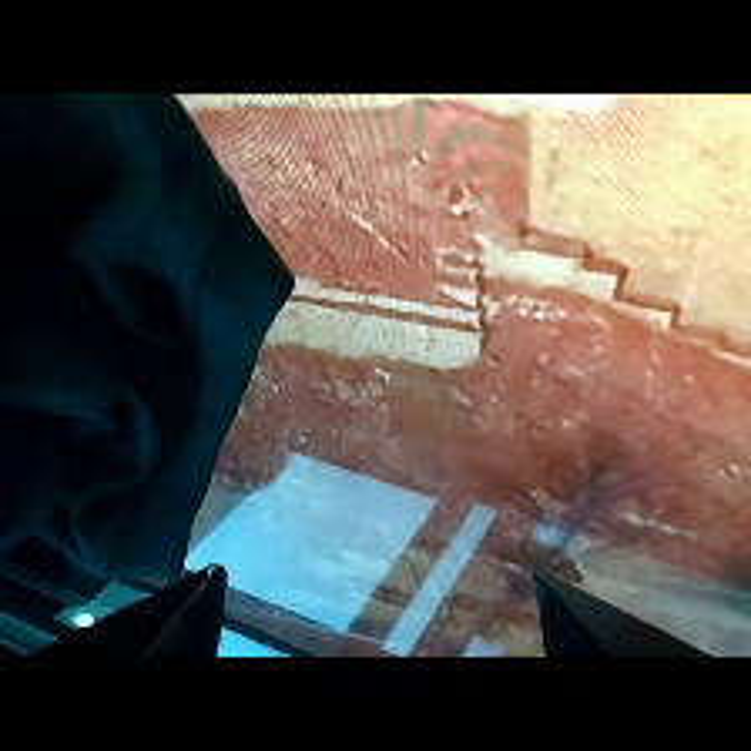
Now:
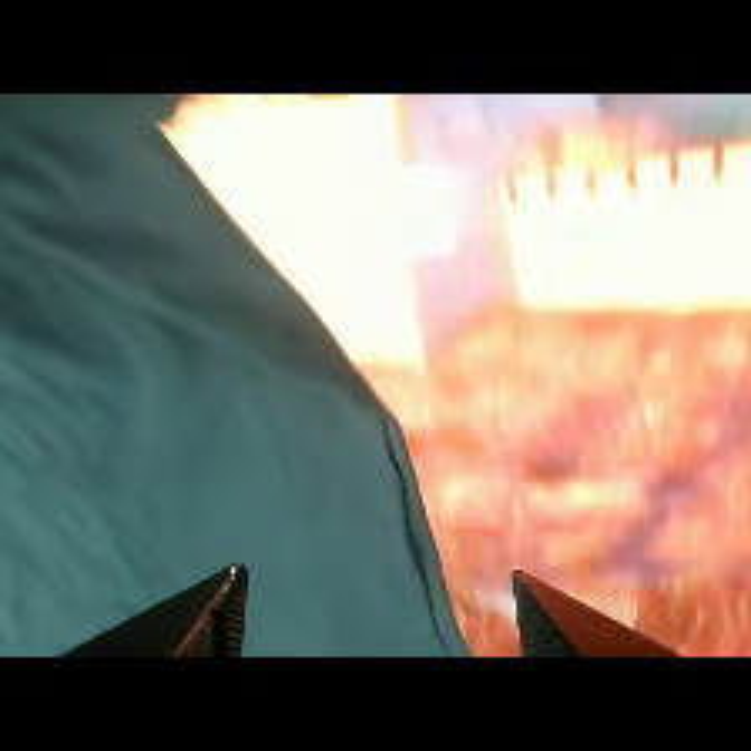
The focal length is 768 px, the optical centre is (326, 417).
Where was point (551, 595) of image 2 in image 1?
on the gripper
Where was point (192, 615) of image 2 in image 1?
on the gripper
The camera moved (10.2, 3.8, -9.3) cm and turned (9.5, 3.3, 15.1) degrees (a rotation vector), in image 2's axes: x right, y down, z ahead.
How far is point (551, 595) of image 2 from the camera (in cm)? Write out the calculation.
Match in image 1: it moves with the camera, so can't triangulate
Depth ≈ 17.0 cm
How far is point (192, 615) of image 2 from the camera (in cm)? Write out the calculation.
Match in image 1: it moves with the camera, so can't triangulate
Depth ≈ 15.9 cm
